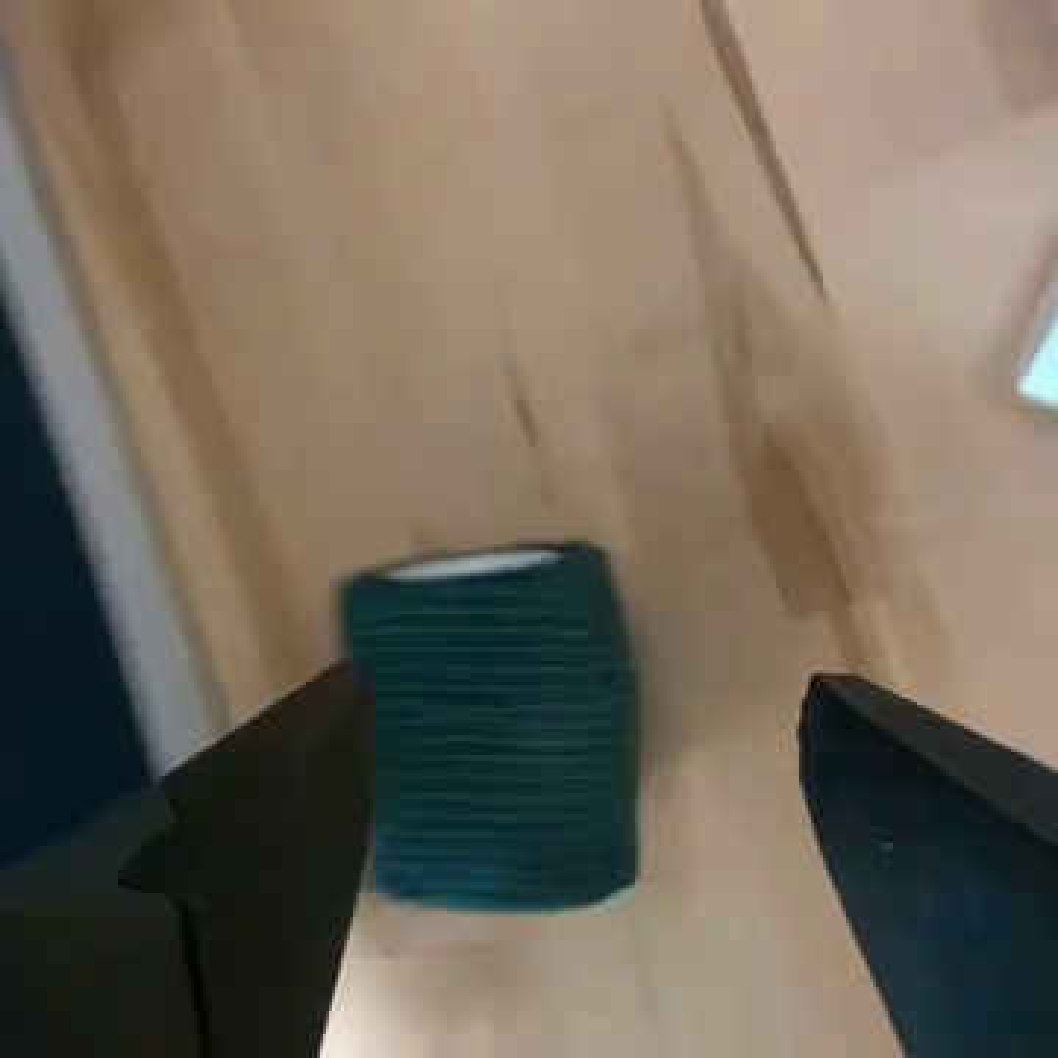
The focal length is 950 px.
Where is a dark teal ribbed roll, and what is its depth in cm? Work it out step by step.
Position in the image: (495, 721)
Edges: (479, 551), (511, 911)
Apparent size = sqrt((511 - 479)**2 + (911 - 551)**2) = 361 px
True size ~ 5.8 cm
Distance = focal length * true size / apparent size = 950 * 5.8 / 361 = 15.3 cm
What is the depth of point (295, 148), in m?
0.197
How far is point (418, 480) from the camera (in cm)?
19.3
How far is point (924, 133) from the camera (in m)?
0.153
